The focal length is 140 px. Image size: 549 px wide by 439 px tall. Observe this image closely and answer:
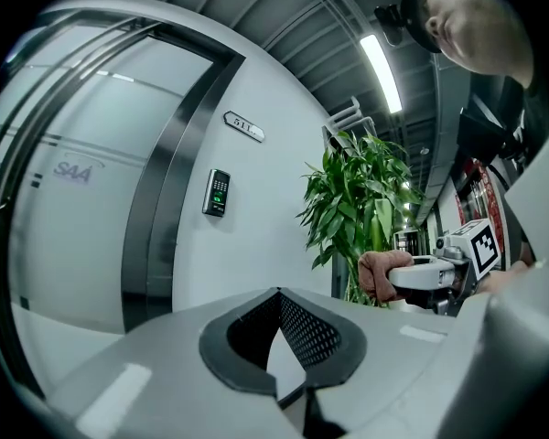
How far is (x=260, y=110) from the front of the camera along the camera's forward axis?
0.801 meters

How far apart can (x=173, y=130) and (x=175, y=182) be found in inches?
10.28

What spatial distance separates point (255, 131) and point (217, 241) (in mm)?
657

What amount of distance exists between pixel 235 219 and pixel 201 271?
0.804 feet

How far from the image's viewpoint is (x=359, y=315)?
0.058 metres

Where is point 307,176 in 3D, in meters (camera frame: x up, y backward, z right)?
(0.250, -0.758, 0.190)

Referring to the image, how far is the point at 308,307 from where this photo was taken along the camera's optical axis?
0.242 ft

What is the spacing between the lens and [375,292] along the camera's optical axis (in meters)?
0.156

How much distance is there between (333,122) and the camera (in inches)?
72.87

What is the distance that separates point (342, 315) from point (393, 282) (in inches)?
6.23

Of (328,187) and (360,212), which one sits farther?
(328,187)

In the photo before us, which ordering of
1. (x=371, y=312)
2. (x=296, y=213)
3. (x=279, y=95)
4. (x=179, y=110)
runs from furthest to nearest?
1. (x=279, y=95)
2. (x=296, y=213)
3. (x=179, y=110)
4. (x=371, y=312)

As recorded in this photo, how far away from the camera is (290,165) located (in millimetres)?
907

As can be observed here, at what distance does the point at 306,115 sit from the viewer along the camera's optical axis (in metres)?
1.285

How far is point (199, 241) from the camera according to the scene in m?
0.467

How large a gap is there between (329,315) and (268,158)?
824 millimetres

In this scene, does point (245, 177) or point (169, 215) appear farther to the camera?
point (245, 177)

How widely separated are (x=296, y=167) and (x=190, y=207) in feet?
2.453

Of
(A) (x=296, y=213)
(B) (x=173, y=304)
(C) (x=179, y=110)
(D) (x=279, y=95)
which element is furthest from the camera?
(D) (x=279, y=95)

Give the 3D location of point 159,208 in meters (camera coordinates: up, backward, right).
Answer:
(0.037, -0.366, -0.362)

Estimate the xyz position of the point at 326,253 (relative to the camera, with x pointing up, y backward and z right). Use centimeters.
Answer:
(-19.8, -74.8, 29.7)

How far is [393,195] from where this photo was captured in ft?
1.333
